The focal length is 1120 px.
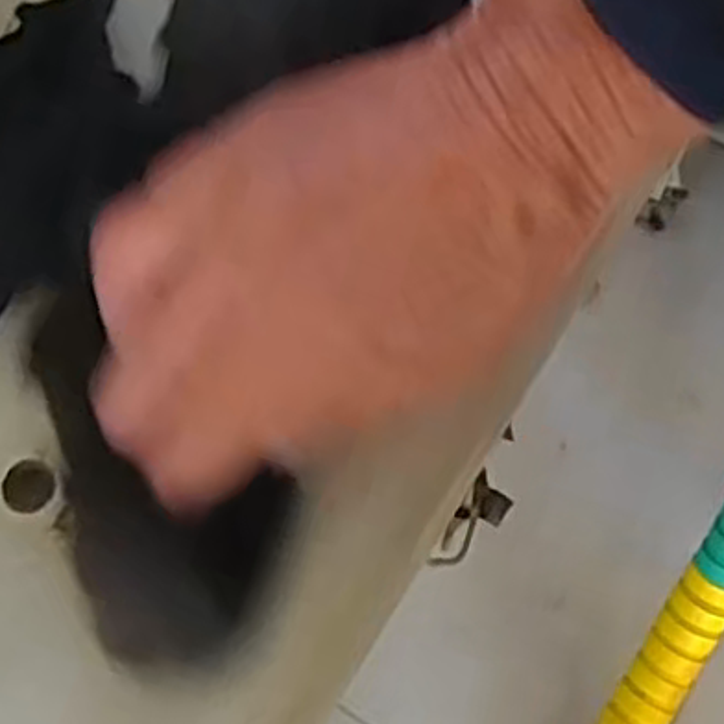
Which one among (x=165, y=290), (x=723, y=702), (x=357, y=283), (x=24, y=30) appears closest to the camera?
(x=357, y=283)

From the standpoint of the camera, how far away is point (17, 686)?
30.1 centimetres

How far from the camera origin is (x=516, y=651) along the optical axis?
3.578 ft

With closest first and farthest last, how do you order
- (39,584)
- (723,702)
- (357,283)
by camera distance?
(357,283) < (39,584) < (723,702)

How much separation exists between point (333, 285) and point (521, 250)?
4.3 centimetres

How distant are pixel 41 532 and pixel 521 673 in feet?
2.766

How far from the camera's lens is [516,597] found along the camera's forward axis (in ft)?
3.624

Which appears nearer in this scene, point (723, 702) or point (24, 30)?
point (24, 30)

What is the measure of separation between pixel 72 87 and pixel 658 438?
0.897 metres

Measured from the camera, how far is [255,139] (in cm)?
27.5

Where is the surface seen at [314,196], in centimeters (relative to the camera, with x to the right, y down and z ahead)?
(-1.0, -3.7, 24.8)

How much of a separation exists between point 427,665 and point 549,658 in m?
0.118

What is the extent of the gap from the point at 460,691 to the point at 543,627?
10.2 cm

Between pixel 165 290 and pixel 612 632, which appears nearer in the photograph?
pixel 165 290

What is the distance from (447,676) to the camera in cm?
107.9

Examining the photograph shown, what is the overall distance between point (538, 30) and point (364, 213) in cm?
5.6

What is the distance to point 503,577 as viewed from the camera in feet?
3.641

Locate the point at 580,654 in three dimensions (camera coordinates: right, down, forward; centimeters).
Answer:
(21.0, 28.0, 108.6)

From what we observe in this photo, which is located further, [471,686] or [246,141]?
[471,686]

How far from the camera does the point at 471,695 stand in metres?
1.073

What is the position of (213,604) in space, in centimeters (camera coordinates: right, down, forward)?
(-3.9, 6.3, 29.7)

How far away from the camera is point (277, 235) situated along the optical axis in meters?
0.249

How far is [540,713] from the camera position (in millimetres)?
1068
